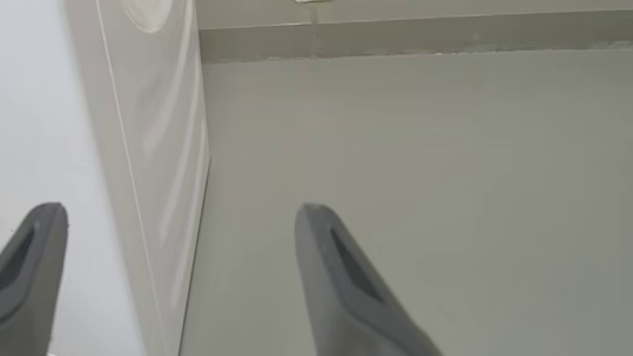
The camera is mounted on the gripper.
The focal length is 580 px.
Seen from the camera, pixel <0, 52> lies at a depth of 27 cm.
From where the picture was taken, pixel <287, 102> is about 93 cm away.
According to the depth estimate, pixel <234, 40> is 100 cm from the camera.
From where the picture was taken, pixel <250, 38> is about 100 cm away.
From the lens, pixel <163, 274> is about 49 cm away.
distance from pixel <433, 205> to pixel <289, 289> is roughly 22 cm
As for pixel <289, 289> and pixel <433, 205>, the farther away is pixel <433, 205>.
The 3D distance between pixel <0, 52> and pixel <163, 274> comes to 27 cm.
